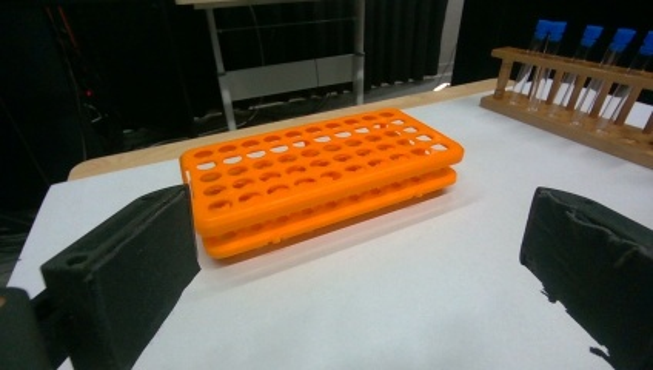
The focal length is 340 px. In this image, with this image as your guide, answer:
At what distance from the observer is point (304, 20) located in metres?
2.009

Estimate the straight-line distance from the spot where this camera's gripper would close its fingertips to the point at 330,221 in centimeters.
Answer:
16.6

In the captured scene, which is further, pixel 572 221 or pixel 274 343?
pixel 274 343

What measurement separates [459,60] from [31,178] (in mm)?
1719

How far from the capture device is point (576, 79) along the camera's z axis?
0.434 metres

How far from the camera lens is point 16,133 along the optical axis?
104.7 centimetres

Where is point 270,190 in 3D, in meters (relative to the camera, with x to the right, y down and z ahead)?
(-0.045, 0.004, 0.266)

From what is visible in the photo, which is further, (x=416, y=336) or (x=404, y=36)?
(x=404, y=36)

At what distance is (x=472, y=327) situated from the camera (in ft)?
0.692

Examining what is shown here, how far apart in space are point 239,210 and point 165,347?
97 mm

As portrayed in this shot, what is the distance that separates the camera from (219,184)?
0.273m

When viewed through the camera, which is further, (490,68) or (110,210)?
(490,68)

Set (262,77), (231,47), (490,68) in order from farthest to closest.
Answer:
(231,47)
(262,77)
(490,68)

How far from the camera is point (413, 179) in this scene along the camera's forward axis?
0.306 m

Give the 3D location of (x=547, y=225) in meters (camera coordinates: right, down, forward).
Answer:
(0.052, 0.009, 0.079)

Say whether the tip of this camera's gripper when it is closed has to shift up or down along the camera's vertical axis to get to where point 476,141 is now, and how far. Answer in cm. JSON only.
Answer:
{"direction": "up", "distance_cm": 6.5}

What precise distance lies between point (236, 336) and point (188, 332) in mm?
32

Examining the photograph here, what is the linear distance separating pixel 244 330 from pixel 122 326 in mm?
167

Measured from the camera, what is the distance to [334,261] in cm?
26.2

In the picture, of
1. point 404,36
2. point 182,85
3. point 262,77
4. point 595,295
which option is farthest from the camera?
point 404,36

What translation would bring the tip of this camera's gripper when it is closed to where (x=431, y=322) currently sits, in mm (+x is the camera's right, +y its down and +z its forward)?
(58, 81, 101)

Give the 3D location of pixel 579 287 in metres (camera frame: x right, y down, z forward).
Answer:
(0.054, 0.022, 0.071)

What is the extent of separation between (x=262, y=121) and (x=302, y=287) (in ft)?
6.346

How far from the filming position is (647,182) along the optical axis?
13.29 inches

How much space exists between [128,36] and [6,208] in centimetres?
87.4

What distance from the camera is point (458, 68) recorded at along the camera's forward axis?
1515 millimetres

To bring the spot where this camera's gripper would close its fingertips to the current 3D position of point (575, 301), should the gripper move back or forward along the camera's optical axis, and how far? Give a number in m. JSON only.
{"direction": "back", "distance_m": 0.042}
